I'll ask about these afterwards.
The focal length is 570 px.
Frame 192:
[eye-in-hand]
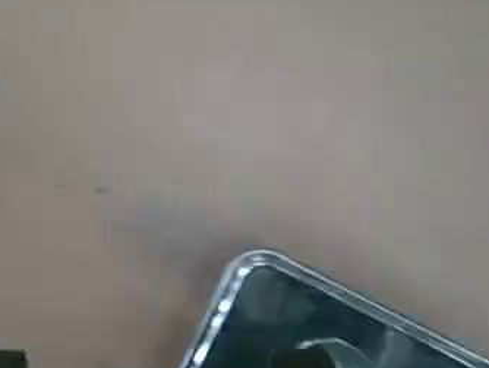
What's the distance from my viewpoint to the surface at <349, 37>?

41.4 cm from the camera.

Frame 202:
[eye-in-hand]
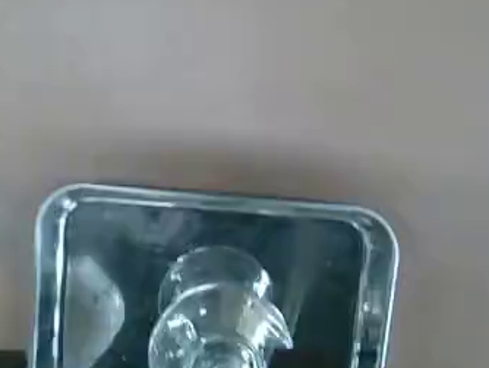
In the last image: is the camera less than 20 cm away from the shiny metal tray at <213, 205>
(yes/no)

no

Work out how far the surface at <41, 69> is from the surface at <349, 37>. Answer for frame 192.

roughly 23.8 cm

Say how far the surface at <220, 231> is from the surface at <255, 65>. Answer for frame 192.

12.5 cm or so.

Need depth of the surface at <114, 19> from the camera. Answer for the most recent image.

About 31.7 cm.

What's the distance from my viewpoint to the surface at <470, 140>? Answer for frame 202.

It's about 34.4 cm away.

